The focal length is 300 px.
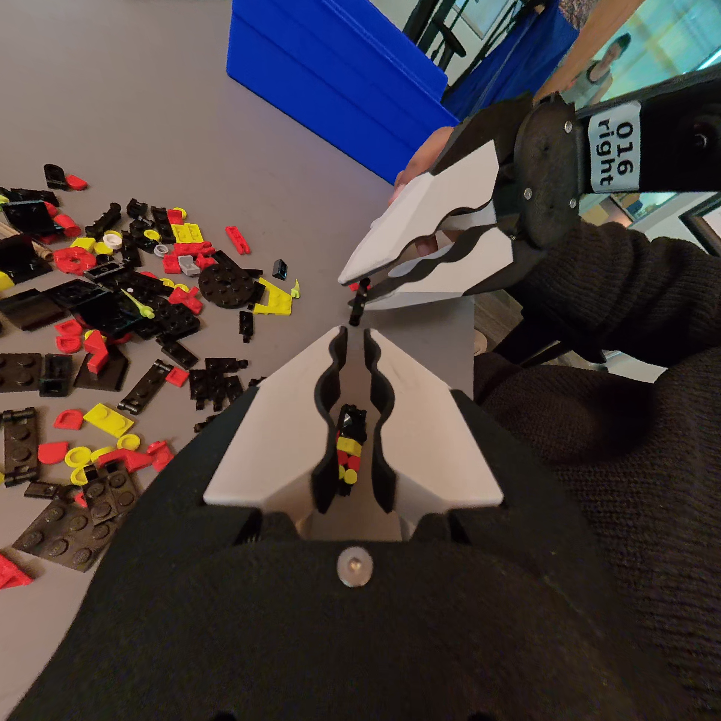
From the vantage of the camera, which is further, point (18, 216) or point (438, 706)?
point (18, 216)

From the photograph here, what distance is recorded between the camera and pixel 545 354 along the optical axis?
546 millimetres

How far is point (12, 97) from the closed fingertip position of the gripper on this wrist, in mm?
253

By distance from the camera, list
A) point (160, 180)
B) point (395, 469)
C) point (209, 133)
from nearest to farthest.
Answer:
point (395, 469) < point (160, 180) < point (209, 133)

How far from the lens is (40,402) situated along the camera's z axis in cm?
12.4

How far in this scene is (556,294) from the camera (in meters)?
0.328

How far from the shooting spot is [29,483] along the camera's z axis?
0.111 metres

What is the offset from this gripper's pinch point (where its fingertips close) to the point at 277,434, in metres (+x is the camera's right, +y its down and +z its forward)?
(-0.022, 0.034, -0.073)

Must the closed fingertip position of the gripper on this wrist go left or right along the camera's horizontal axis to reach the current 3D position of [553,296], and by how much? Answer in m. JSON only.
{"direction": "right", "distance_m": 0.211}

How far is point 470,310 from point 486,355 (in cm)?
5.9

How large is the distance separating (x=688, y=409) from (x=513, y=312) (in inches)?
91.60

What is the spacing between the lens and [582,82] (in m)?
3.289

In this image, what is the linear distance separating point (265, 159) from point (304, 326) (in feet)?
0.622

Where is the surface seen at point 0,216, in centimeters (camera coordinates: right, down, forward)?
(-17.5, -7.0, 14.7)

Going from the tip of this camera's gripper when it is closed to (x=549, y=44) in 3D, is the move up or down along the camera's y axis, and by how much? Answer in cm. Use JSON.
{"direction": "up", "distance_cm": 142.4}

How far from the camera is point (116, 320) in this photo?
145mm

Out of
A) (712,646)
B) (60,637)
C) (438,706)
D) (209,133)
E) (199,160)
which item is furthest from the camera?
(209,133)

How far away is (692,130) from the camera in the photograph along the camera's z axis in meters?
0.124

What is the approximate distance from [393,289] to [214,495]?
0.115m

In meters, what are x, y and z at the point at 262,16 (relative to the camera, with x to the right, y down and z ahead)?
(-0.091, -0.319, 0.281)

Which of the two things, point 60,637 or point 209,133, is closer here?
point 60,637

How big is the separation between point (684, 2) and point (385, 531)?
6.920 metres

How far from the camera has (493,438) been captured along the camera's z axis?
79 millimetres

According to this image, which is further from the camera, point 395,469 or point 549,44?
point 549,44

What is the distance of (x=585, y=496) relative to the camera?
0.170m

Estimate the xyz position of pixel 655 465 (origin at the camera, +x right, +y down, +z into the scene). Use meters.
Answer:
(0.165, 0.059, 0.169)

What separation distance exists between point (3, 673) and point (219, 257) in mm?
198
